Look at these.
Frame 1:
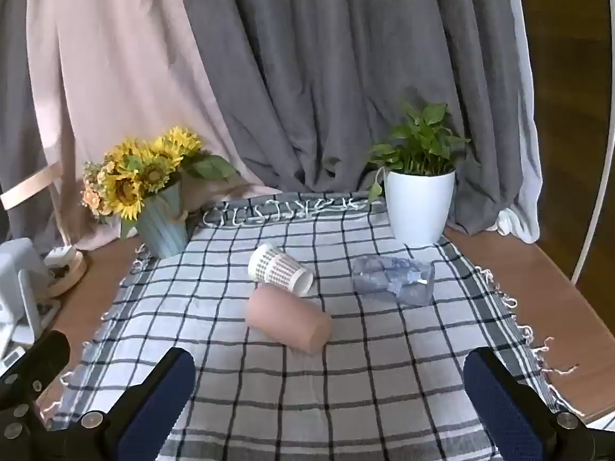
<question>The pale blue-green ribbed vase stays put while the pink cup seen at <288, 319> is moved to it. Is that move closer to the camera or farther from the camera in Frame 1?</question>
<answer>Farther</answer>
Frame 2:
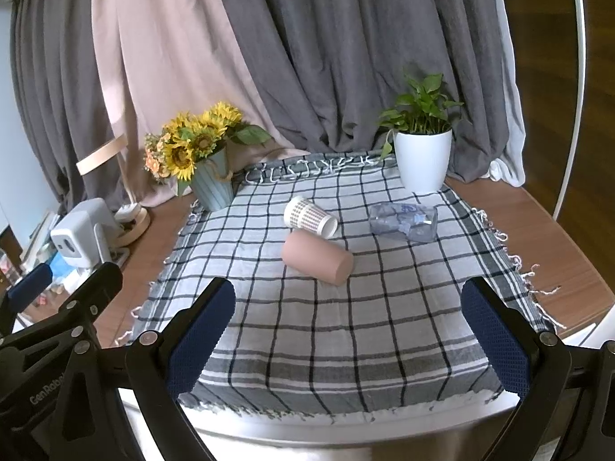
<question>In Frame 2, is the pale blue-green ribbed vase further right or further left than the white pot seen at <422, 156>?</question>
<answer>Left</answer>
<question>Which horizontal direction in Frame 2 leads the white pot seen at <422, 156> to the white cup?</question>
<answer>Left</answer>
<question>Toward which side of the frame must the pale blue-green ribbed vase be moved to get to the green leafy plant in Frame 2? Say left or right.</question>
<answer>Right</answer>
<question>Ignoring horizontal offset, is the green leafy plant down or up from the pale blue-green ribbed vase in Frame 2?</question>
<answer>Up</answer>
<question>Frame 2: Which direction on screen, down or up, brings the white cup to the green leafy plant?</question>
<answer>Up</answer>
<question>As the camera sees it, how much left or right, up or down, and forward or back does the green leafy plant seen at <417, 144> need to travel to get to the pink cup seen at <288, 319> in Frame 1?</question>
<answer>8.3 inches left; 11.0 inches down; 5.0 inches back</answer>
